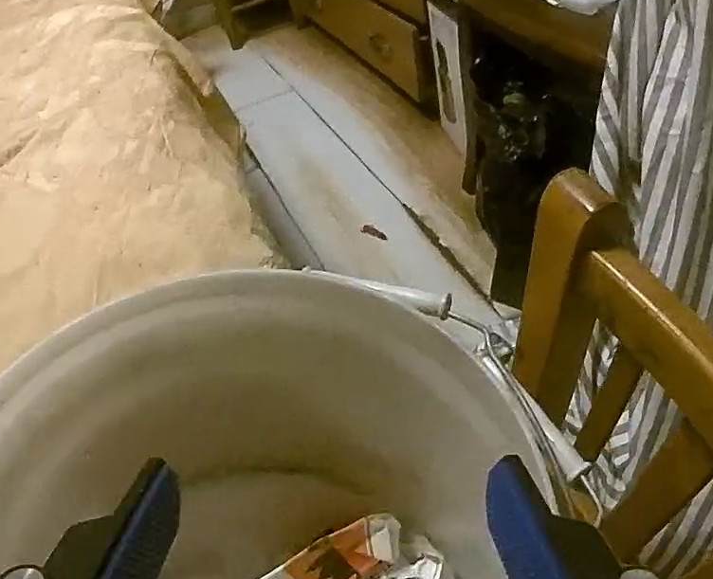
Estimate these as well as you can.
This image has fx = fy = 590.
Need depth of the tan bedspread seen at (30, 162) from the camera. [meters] 0.420 m.
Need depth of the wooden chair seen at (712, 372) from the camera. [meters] 0.216 m.
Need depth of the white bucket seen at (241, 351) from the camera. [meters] 0.265 m.
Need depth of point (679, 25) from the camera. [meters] 0.470 m.
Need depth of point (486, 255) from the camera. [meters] 1.028 m.
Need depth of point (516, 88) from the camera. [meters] 0.868 m.
